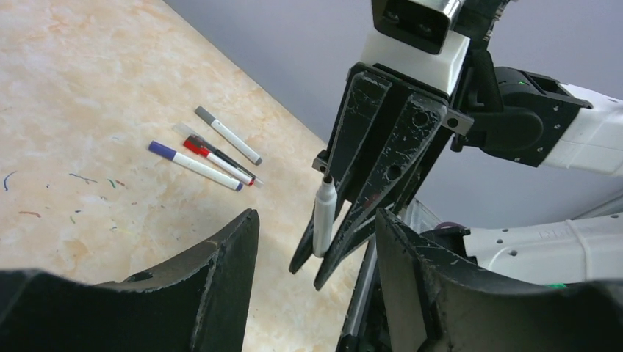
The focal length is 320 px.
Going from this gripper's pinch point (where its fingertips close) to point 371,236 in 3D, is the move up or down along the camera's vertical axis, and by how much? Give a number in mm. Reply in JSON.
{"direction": "down", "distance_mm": 24}

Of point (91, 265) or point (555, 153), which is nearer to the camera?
point (555, 153)

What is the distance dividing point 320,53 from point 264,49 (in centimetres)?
12.2

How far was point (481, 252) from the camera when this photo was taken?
1.149ft

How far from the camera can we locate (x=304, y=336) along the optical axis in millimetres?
358

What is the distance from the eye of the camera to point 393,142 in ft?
0.59

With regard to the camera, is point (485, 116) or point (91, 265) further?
point (91, 265)

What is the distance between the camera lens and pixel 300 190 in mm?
504

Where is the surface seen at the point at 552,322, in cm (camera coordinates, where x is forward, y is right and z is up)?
(4.1, 3.1, -1.9)

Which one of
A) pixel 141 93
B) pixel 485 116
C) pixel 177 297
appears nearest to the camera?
pixel 177 297

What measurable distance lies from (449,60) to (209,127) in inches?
14.67

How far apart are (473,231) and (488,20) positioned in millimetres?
287

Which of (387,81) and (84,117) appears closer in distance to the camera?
(387,81)

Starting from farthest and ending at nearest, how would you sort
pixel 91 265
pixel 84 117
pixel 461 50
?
1. pixel 84 117
2. pixel 91 265
3. pixel 461 50

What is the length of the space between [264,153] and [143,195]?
0.20 meters

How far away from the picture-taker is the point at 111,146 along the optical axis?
355 millimetres

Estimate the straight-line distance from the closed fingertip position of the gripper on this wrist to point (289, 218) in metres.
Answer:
0.31

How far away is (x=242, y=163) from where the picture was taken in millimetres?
464

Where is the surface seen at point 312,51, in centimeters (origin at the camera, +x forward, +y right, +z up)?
(63.4, -0.8, 24.9)

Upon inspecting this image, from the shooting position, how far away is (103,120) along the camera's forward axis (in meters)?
0.37

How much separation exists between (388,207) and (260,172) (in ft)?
0.97

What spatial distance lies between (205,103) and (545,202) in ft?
2.19

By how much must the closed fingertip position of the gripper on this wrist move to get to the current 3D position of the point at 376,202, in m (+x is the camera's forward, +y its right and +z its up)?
(0.035, 0.035, 0.004)

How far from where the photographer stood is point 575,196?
604 mm

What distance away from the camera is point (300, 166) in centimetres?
54.1

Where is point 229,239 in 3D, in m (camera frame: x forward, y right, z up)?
(0.103, -0.028, -0.021)

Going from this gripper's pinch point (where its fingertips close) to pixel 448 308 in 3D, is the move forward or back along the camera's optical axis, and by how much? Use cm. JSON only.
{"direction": "back", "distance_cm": 8.5}
